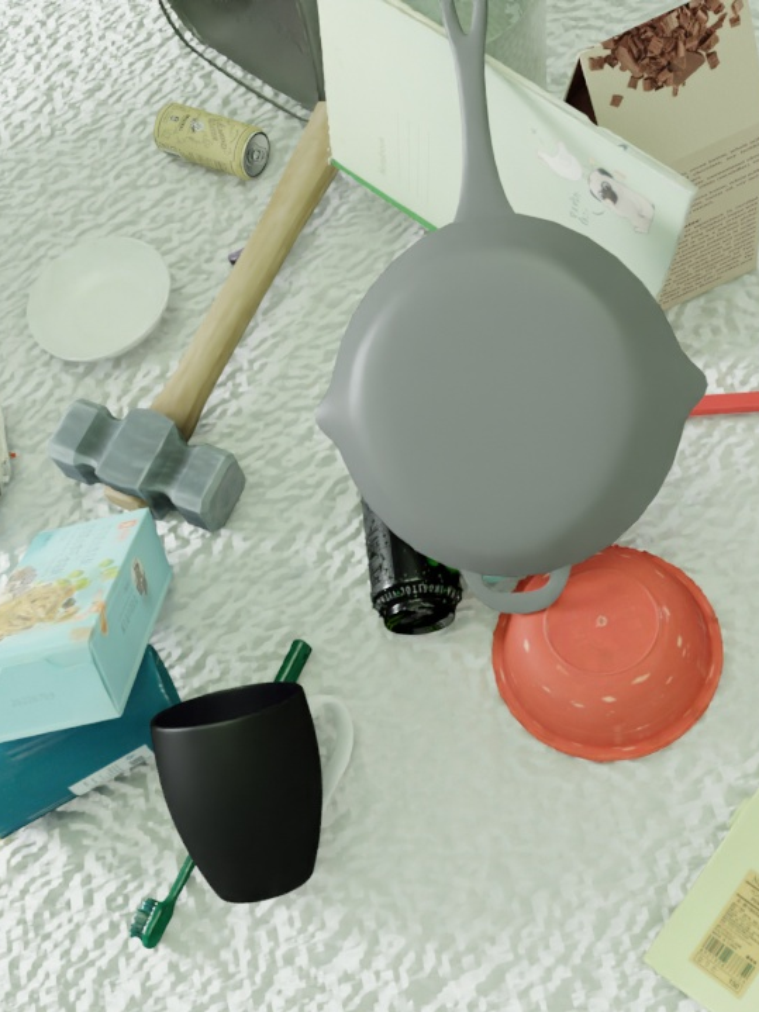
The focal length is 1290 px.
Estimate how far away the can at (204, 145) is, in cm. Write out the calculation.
Edges: (154, 123), (269, 158)
Physical size parallel to the image plane ≈ 8.8 cm
Apparent size = √((269 - 154)² + (158 - 123)²) = 120 px
Depth = focal length · physical size / apparent size = 1290 · 8.8 / 120 = 94.6 cm
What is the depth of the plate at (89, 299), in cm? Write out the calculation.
Edges: (28, 299), (169, 299)
Physical size parallel to the image plane ≈ 9.8 cm
Apparent size = 169 - 28 = 141 px
Depth = focal length · physical size / apparent size = 1290 · 9.8 / 141 = 89.7 cm
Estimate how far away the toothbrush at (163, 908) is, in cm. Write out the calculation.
Edges: (299, 640), (139, 942)
Physical size parallel to the image plane ≈ 19.4 cm
Apparent size = √((299 - 139)² + (942 - 640)²) = 342 px
Depth = focal length · physical size / apparent size = 1290 · 19.4 / 342 = 73.2 cm
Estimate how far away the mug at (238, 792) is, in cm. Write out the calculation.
Edges: (255, 683), (255, 903)
Physical size parallel to the image plane ≈ 11.8 cm
Apparent size = 903 - 683 = 220 px
Depth = focal length · physical size / apparent size = 1290 · 11.8 / 220 = 69.2 cm
